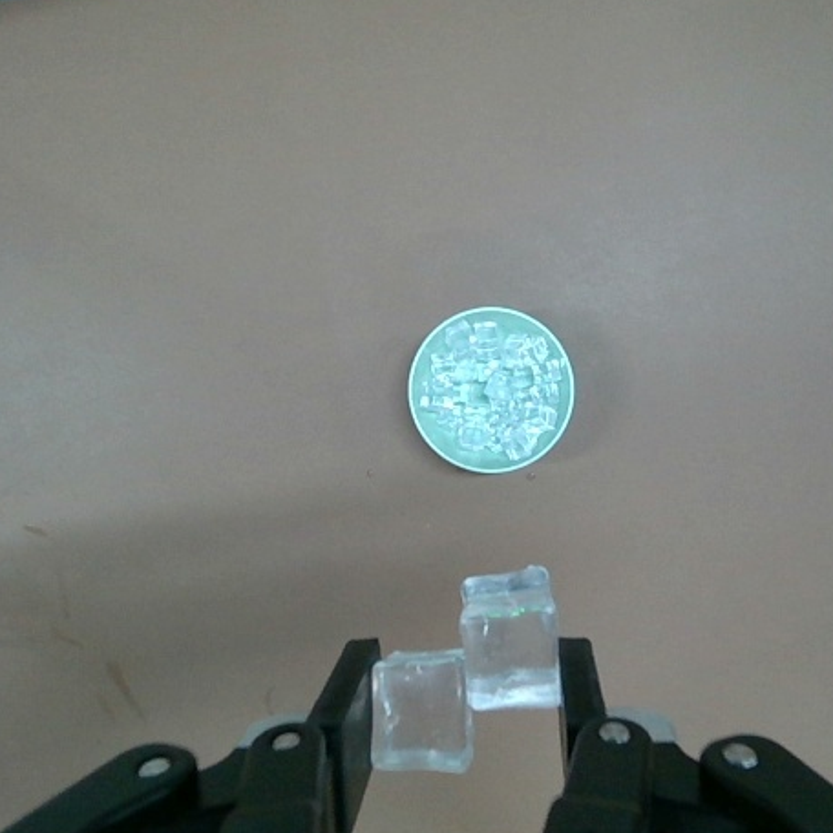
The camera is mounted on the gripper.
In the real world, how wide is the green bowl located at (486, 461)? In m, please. 0.14
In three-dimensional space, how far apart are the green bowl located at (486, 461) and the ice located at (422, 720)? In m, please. 0.44
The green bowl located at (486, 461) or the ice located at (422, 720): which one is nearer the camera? ice
